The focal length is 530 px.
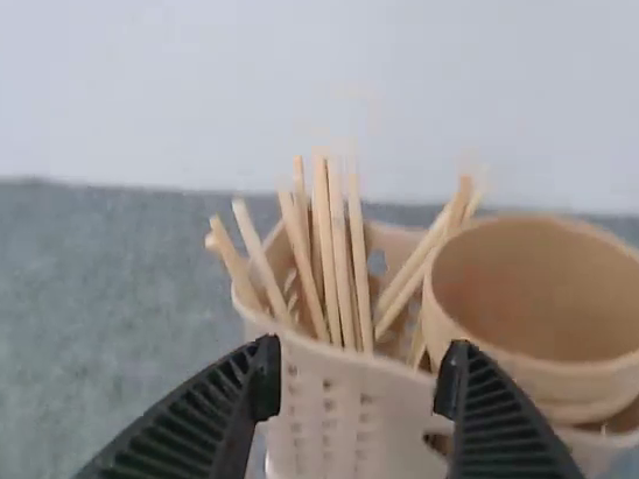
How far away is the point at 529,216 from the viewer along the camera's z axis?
194mm

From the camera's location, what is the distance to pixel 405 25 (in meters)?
0.383

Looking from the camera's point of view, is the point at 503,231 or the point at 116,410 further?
the point at 116,410

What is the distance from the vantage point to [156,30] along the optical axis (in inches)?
16.25

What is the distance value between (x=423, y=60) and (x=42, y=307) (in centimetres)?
33.6

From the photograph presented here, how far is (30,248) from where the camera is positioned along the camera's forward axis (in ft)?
1.416

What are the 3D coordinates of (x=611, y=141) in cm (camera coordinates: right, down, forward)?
(22.5, -7.6, 41.7)

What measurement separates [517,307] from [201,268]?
25.8cm

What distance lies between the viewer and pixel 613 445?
151mm

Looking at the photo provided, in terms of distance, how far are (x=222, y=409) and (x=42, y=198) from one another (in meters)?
0.447

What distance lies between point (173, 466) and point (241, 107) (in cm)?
39.1

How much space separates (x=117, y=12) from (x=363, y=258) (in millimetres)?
311

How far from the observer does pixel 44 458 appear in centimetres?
30.9

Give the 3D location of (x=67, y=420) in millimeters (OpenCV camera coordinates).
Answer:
(-156, 112, 325)

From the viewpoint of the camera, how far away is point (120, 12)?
40.7 cm

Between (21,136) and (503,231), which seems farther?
(21,136)

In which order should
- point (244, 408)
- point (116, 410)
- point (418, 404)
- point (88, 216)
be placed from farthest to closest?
point (88, 216)
point (116, 410)
point (418, 404)
point (244, 408)

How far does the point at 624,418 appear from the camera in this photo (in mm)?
161

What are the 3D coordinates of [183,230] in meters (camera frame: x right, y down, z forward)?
(-0.113, -0.008, 0.437)

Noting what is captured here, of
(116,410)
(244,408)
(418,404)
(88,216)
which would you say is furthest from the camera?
(88,216)

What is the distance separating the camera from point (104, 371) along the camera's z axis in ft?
1.140

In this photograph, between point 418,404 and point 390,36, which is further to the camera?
point 390,36

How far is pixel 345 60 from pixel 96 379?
0.946 ft
